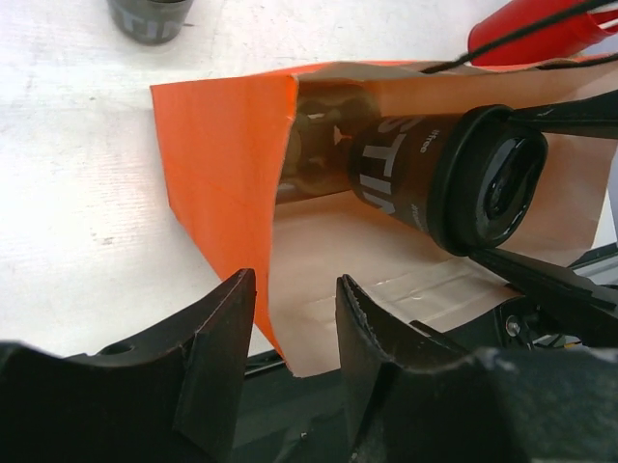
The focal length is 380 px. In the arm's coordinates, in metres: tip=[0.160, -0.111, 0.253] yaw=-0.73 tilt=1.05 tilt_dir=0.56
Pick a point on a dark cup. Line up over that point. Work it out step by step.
Dark cup: at (151, 21)
Spot straight below the gripper: (195, 275)
Gap right in the image ≈ -0.054 m
Gap up in the image ≈ 0.209 m
Image right, in the arm's axes = (cos(yaw), sin(yaw)) = (cos(-0.73), sin(-0.73)) = (0.745, -0.667)
Image up, in the arm's axes = (-sin(yaw), cos(yaw)) = (0.667, 0.745)
Move = gap right × image right + gap up × image up = -0.054 × (0.745, -0.667) + 0.209 × (0.667, 0.745) = (0.099, 0.192) m
Target = tip + move = (0.160, -0.111) + (0.099, 0.192) = (0.259, 0.081) m
Length of the move = √(0.099² + 0.192²) = 0.216 m
Already lined up (within 0.02 m)? 0.216 ≥ 0.02, so no
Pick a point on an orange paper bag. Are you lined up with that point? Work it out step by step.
Orange paper bag: at (415, 275)
Spot straight below the gripper: (195, 275)
Gap right in the image ≈ 0.111 m
Gap up in the image ≈ 0.002 m
Image right, in the arm's axes = (cos(yaw), sin(yaw)) = (cos(-0.73), sin(-0.73)) = (0.745, -0.667)
Image up, in the arm's axes = (-sin(yaw), cos(yaw)) = (0.667, 0.745)
Move = gap right × image right + gap up × image up = 0.111 × (0.745, -0.667) + 0.002 × (0.667, 0.745) = (0.084, -0.073) m
Target = tip + move = (0.160, -0.111) + (0.084, -0.073) = (0.244, -0.184) m
Length of the move = √(0.084² + (-0.073)²) = 0.111 m
Lined up (within 0.02 m)? 0.111 ≥ 0.02, so no
